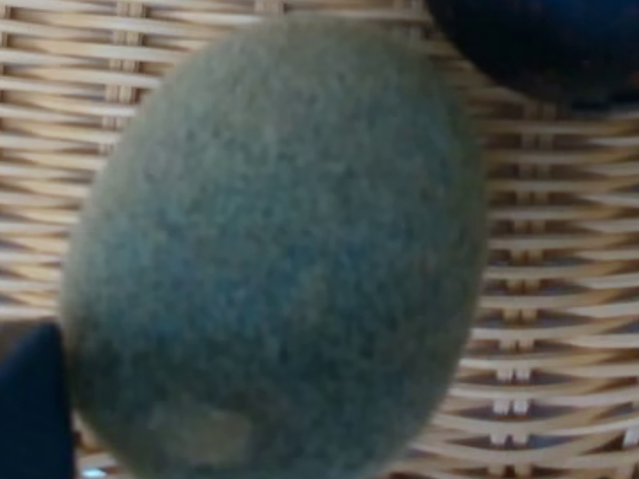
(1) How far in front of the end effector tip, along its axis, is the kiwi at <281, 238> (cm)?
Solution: 0.5
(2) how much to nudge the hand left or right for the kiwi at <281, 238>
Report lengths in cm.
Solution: left: 1.8
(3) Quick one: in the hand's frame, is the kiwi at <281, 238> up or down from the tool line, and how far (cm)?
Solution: up: 1.4
